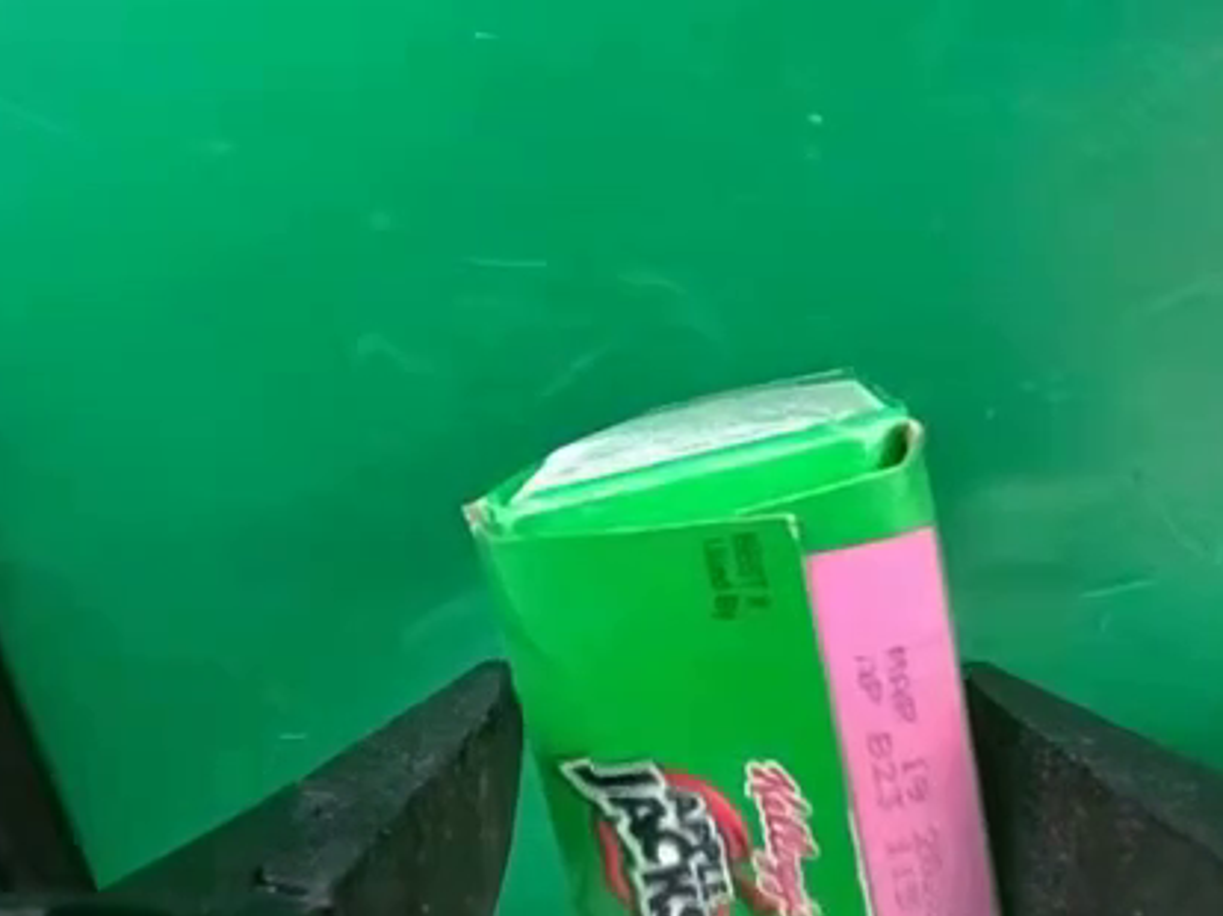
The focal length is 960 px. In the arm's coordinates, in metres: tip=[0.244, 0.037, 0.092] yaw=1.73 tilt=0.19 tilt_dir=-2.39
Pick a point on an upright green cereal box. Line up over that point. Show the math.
Upright green cereal box: at (716, 734)
Where the gripper would land: (737, 701)
Offset right in the image ~ -0.001 m
Offset up in the image ~ 0.005 m (measured in the arm's xy plane; from this camera angle, the point appears below the landing spot)
Image right, in the arm's axes = (cos(yaw), sin(yaw)) = (cos(1.73), sin(1.73)) = (-0.159, 0.987)
Image up, in the arm's axes = (-sin(yaw), cos(yaw)) = (-0.987, -0.159)
Move = offset right * image right + offset up * image up = -0.001 * (-0.159, 0.987) + 0.005 * (-0.987, -0.159) = (-0.005, -0.002) m
Goal = tip + move = (0.244, 0.037) + (-0.005, -0.002) = (0.239, 0.035) m
Length of the move = sqrt((-0.005)**2 + (-0.002)**2) = 0.005 m
Already lined up (within 0.02 m)? 0.005 < 0.02, so yes
